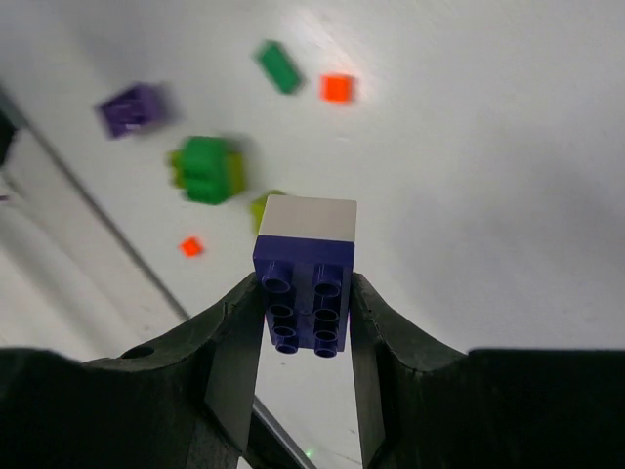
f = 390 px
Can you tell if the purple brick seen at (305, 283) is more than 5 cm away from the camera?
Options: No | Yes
Yes
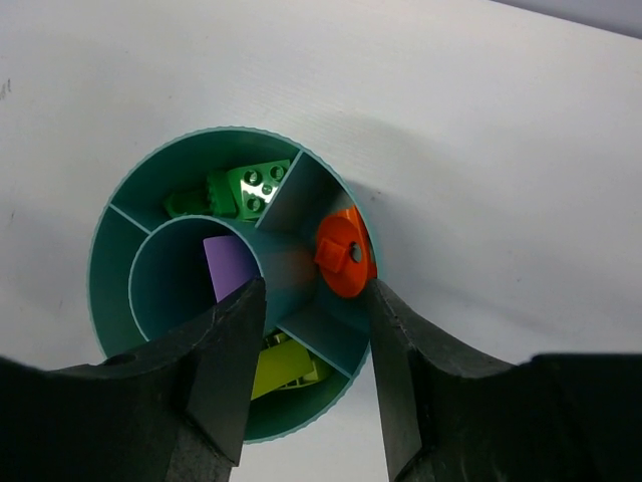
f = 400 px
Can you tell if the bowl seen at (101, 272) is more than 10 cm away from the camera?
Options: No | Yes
Yes
